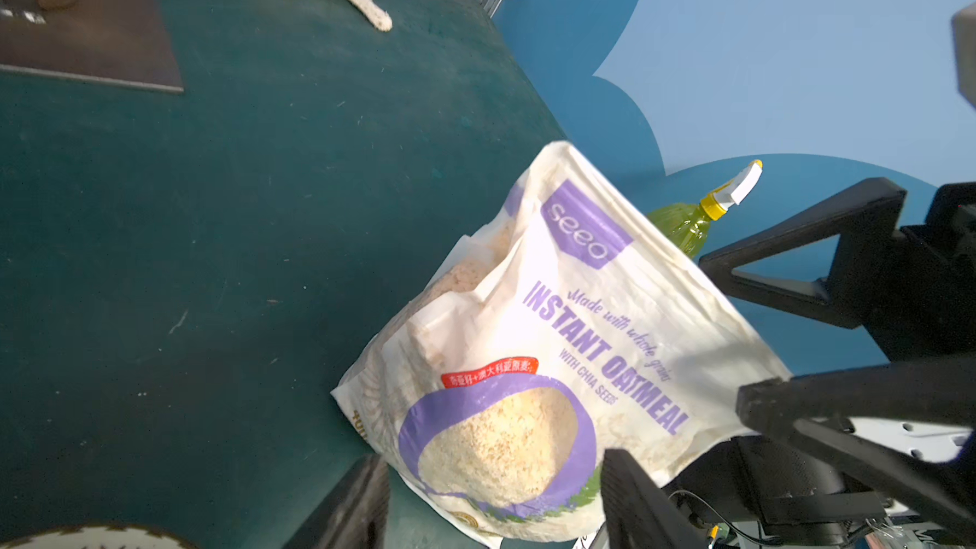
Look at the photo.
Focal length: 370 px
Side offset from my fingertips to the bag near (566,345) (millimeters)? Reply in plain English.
The left/right displacement of the bag near (566,345) relative to the tool tip is 27 millimeters to the right.
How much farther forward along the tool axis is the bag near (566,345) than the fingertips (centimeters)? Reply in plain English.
The forward distance from the fingertips along the approach axis to the bag near (566,345) is 5 centimeters.
